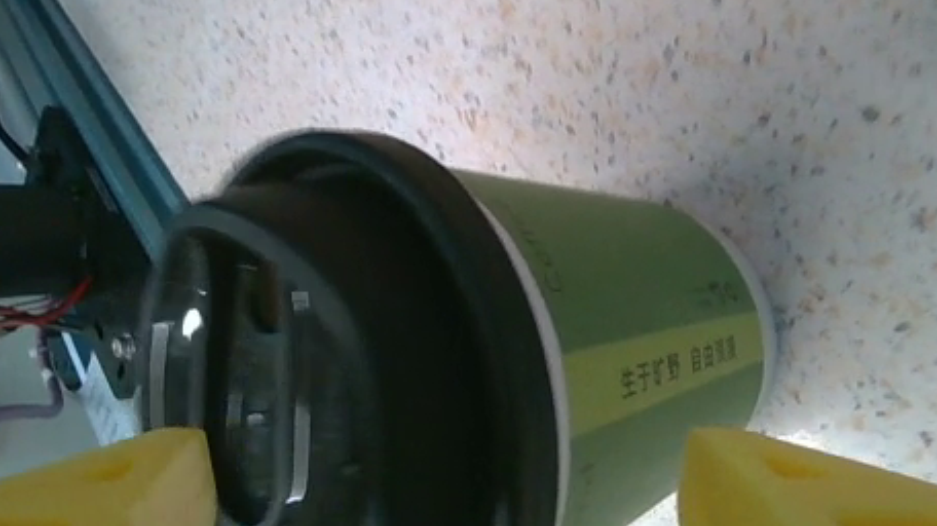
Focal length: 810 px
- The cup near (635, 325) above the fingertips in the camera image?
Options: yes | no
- yes
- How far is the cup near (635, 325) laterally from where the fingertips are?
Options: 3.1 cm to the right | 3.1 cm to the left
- 3.1 cm to the right
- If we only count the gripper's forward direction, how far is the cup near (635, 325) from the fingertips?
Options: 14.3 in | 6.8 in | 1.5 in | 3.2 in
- 1.5 in
